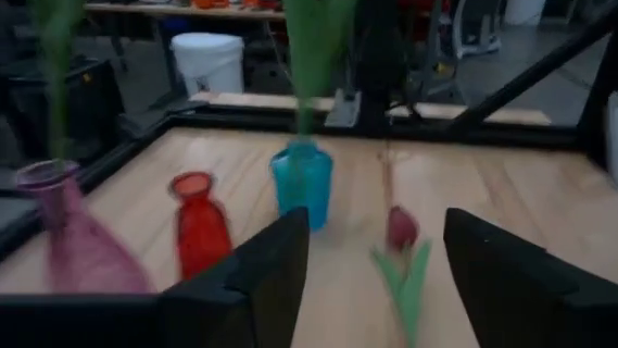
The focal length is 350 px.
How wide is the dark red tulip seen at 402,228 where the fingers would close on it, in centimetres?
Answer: 3.5 centimetres
